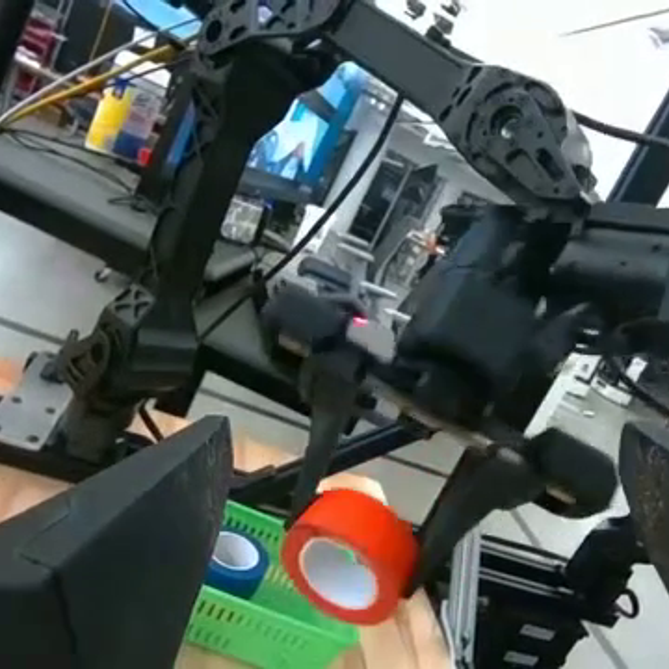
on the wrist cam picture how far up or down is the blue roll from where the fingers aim Just 272 millimeters down.
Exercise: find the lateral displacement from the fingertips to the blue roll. Best guess: 124 millimeters left.
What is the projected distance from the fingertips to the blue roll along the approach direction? I'd say 297 millimeters.
